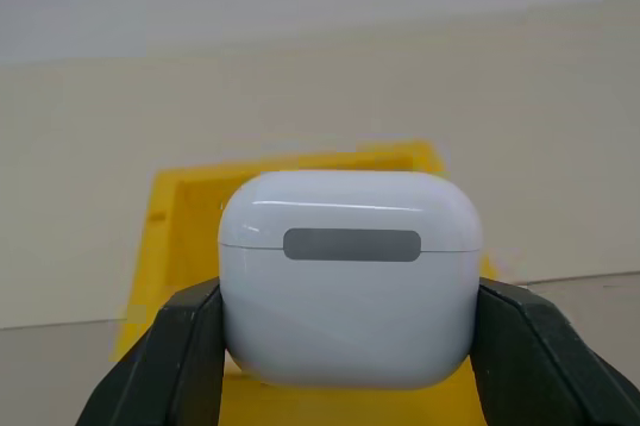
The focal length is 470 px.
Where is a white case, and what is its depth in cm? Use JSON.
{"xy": [349, 279], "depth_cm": 8.4}
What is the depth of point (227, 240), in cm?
8.7
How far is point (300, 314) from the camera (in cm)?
8.6
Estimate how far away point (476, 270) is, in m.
0.086
